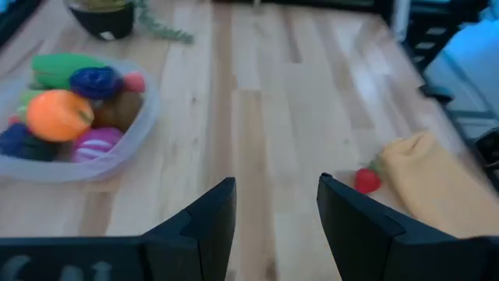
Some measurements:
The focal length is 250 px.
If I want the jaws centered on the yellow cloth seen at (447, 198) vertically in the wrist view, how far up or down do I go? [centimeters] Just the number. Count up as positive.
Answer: -11.5
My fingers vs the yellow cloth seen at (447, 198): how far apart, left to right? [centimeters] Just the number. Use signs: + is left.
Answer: -23.2
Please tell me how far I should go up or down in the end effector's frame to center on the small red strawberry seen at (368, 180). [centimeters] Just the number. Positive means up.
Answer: -9.1
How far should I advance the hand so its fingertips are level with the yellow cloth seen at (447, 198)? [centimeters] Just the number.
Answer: 17.2
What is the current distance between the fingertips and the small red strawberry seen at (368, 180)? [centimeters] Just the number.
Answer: 23.6
